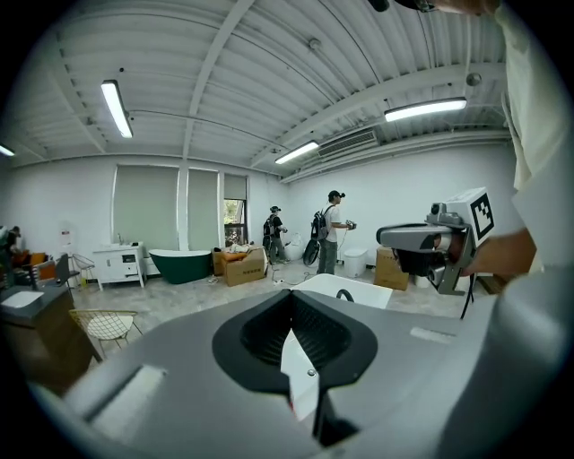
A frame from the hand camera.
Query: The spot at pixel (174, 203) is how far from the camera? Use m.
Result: Approx. 2.5 m
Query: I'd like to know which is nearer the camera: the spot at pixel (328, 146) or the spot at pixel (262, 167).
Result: The spot at pixel (328, 146)
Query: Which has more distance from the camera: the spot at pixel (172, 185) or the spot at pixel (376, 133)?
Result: The spot at pixel (172, 185)
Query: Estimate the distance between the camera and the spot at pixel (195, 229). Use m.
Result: Approx. 2.8 m
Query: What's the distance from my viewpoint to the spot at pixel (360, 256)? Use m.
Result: Approx. 2.7 m
